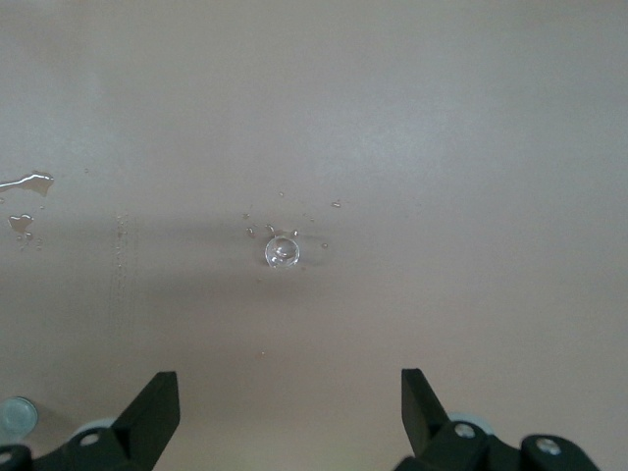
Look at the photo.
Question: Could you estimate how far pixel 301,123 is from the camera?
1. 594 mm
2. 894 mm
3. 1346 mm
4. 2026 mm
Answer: 1. 594 mm

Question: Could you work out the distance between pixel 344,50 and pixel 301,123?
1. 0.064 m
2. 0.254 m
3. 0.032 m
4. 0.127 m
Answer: 4. 0.127 m

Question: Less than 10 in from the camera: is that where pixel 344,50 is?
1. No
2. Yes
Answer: 1. No

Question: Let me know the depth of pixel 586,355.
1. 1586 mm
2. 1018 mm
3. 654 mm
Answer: 3. 654 mm

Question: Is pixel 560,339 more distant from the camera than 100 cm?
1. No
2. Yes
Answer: 1. No

